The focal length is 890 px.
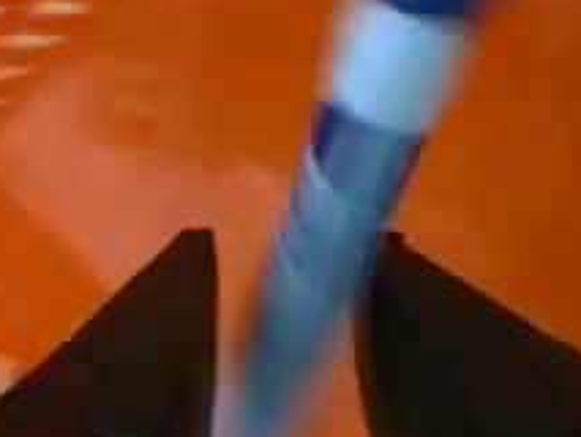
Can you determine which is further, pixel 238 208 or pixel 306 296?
pixel 238 208

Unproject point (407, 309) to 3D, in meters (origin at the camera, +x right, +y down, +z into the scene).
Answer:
(0.011, 0.008, 0.087)

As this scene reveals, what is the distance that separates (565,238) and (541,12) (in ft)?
0.126

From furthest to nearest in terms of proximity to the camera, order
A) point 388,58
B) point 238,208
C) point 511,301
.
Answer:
point 238,208 > point 511,301 > point 388,58

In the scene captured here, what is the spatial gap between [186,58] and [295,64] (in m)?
0.025

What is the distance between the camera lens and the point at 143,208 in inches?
7.25

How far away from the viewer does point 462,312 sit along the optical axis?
0.085 metres

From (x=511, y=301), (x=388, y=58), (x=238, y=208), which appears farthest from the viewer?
(x=238, y=208)

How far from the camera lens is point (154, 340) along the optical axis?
0.075 m

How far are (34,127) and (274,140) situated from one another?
0.203ft

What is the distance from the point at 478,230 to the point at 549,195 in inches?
0.52

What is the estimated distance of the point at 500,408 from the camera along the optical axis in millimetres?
69

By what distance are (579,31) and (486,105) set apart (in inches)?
0.76

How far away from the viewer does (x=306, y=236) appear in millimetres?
93

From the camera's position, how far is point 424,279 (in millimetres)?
92

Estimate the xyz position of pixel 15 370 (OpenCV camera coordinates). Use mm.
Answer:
(-61, 33, 196)

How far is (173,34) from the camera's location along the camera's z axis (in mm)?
182

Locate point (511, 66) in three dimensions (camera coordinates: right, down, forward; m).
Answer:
(0.038, -0.026, 0.154)

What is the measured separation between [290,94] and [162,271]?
85mm

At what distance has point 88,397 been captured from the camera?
0.214 feet

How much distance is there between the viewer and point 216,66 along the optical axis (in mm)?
177

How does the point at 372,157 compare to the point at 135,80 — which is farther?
the point at 135,80

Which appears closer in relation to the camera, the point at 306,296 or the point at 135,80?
the point at 306,296
